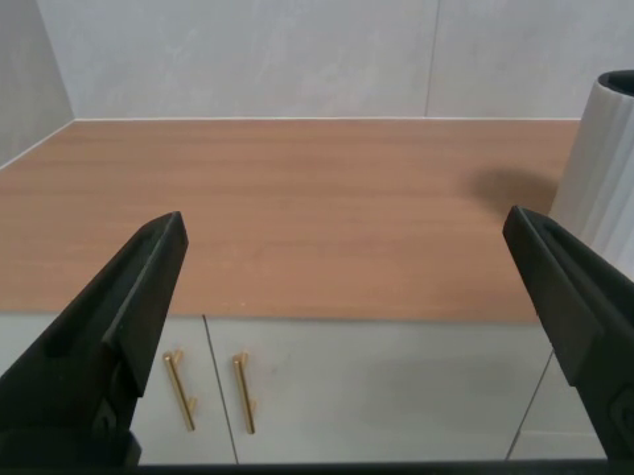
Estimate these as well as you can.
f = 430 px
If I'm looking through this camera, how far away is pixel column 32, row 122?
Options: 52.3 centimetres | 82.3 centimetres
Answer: 82.3 centimetres
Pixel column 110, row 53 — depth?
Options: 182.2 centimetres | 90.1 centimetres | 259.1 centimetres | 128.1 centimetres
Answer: 90.1 centimetres
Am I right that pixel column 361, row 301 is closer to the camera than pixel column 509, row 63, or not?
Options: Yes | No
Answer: Yes
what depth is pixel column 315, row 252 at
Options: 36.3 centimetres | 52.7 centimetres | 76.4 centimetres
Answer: 52.7 centimetres
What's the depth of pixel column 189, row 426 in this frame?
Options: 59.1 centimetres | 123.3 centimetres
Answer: 59.1 centimetres
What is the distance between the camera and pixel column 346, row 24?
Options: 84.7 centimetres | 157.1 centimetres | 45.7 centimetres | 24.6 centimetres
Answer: 84.7 centimetres
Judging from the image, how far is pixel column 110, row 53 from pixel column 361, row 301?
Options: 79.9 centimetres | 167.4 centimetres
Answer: 79.9 centimetres
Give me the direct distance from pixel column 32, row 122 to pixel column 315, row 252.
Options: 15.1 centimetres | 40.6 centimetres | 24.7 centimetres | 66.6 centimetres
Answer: 66.6 centimetres
